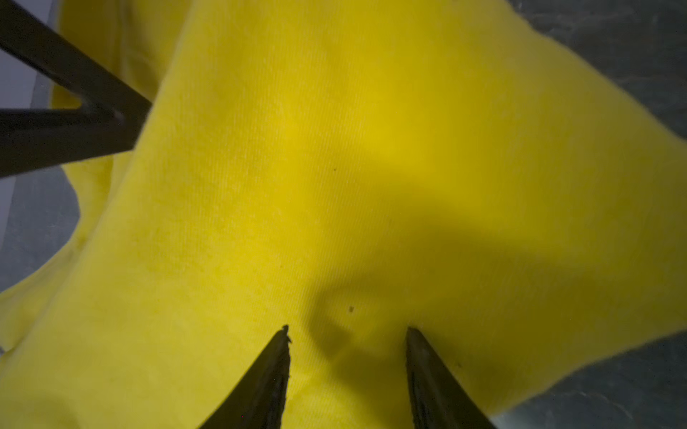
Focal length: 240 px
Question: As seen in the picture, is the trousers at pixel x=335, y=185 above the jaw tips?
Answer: yes

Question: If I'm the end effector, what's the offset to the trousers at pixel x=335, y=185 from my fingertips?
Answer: 0.4 centimeters to the left; 5.3 centimeters up; 2.7 centimeters forward

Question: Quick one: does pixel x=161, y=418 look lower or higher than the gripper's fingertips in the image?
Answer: lower

